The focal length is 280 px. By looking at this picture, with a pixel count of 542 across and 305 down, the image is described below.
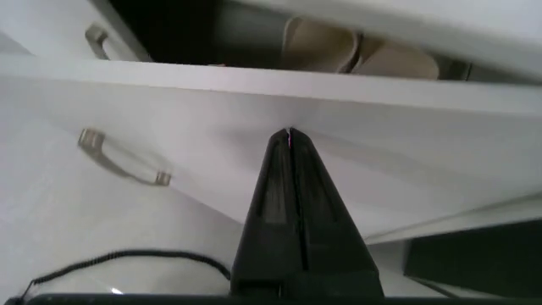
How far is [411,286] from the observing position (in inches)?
33.94

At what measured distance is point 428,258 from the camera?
795 mm

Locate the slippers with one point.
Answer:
(394, 61)
